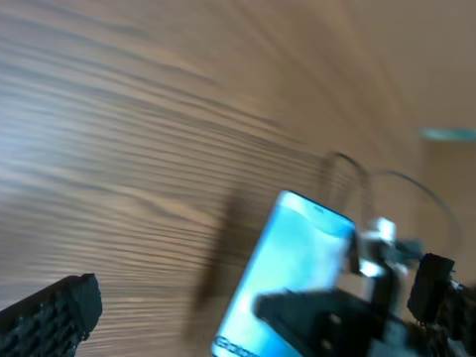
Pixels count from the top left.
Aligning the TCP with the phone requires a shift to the right.
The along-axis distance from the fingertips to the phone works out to 15.6cm.
